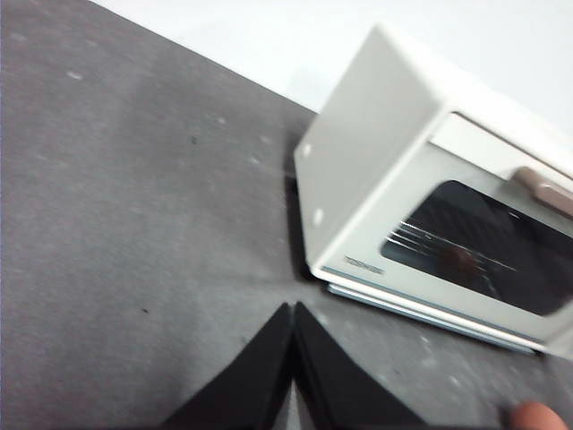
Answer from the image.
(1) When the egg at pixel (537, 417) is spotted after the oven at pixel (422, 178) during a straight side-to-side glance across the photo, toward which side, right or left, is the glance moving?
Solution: Right
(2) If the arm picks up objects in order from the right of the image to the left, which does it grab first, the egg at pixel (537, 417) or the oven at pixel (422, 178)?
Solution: The egg
